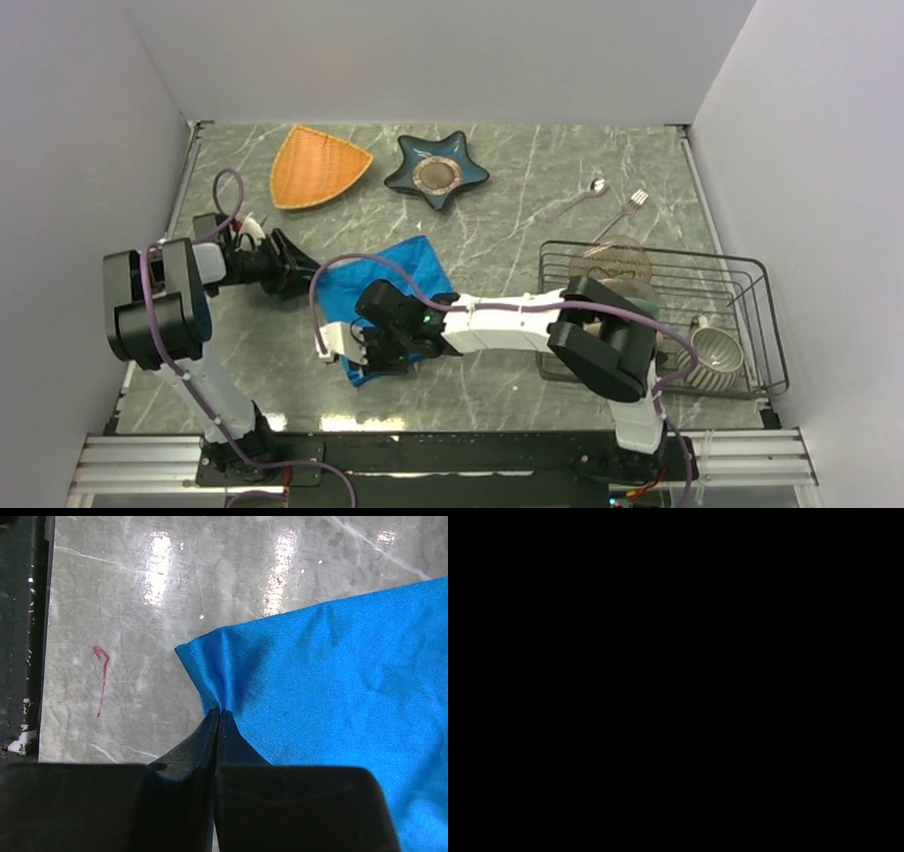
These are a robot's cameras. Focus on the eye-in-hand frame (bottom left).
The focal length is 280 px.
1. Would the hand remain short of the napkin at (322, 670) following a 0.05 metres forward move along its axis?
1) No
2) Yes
1
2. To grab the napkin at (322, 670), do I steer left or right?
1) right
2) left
1
